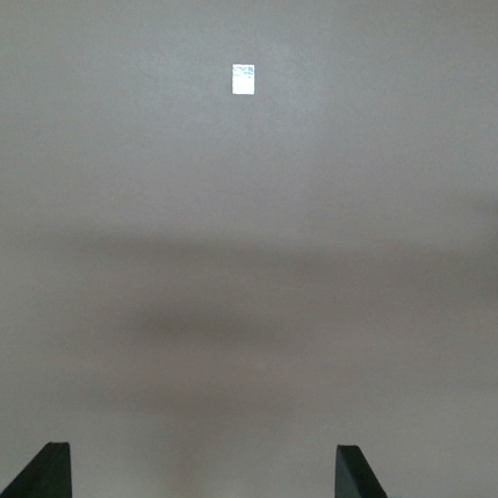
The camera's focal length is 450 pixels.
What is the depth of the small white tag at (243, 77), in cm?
48.0
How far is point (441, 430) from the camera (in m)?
0.63
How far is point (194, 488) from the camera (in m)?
0.65
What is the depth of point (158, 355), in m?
0.59
